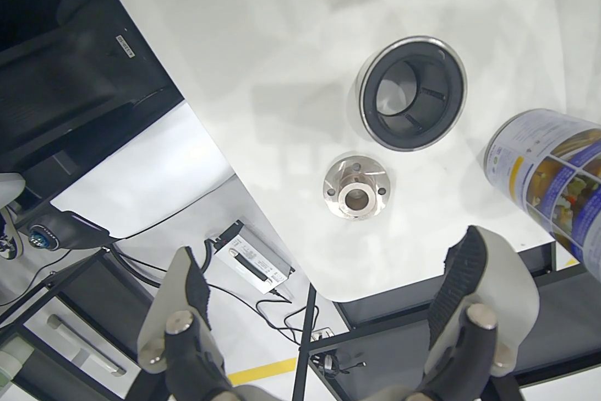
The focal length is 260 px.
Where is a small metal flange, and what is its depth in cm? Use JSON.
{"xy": [355, 185], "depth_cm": 20.1}
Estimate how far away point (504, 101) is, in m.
0.179
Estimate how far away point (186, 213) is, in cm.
88.9
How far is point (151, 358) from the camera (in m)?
0.075
